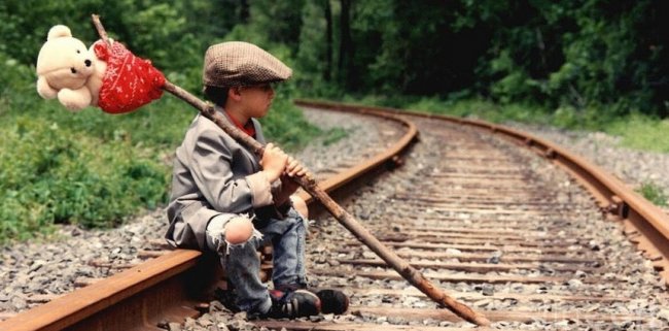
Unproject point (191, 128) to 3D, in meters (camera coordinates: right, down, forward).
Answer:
(-0.57, -0.15, 3.39)

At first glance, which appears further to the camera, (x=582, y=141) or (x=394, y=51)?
(x=394, y=51)

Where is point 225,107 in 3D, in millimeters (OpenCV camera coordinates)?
(-446, -237, 3516)

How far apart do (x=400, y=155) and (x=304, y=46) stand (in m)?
31.6

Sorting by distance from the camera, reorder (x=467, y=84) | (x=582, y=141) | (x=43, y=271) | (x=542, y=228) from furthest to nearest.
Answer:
(x=467, y=84)
(x=582, y=141)
(x=542, y=228)
(x=43, y=271)

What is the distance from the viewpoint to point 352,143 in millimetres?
12797

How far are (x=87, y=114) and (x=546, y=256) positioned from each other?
6.75 m

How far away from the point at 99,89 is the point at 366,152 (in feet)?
26.8

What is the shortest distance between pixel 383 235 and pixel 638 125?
36.6ft

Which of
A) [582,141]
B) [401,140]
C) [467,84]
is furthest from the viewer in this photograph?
[467,84]

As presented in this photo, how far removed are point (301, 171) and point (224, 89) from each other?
0.45m

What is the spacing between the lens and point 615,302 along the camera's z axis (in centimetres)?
385

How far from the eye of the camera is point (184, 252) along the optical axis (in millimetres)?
3453

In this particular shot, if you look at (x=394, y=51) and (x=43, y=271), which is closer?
(x=43, y=271)

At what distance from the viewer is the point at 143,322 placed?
3.01m

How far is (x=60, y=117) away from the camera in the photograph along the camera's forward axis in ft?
33.0

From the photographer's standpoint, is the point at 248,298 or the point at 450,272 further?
the point at 450,272

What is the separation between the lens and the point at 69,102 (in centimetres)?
306

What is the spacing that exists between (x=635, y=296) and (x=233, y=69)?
2.14 m

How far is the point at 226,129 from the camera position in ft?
10.9

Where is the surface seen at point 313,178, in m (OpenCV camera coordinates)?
(-0.09, 0.05, 3.47)

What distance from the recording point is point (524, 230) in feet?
18.9

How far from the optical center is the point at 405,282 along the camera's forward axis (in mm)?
4195
